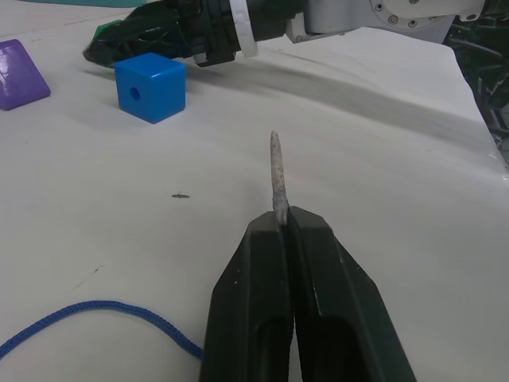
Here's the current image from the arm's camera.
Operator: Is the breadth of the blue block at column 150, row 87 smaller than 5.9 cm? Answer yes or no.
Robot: yes
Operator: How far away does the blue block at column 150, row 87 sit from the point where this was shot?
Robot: Approximately 17.0 cm.
